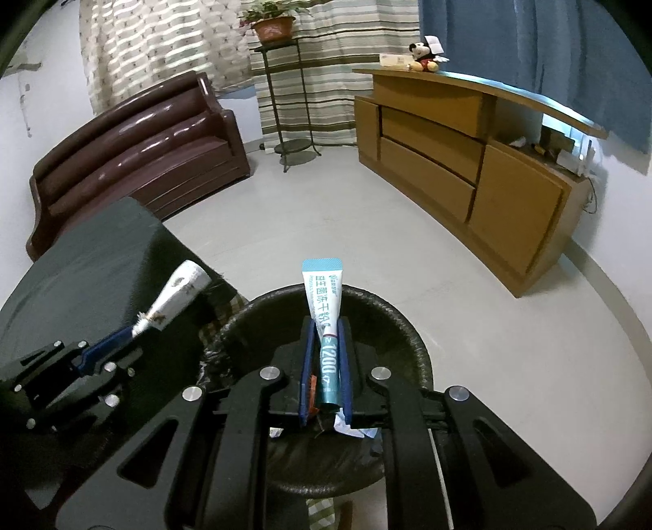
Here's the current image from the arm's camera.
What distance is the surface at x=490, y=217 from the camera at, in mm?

751 mm or so.

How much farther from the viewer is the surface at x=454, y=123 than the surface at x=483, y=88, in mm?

That's about 197 mm.

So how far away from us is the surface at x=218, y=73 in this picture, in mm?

It's 1515 mm away.

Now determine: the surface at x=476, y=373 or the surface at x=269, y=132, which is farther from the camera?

the surface at x=269, y=132

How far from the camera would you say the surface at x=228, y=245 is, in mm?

Estimated at 1189 mm.

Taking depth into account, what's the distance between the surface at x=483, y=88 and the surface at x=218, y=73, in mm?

Close to 2028 mm.

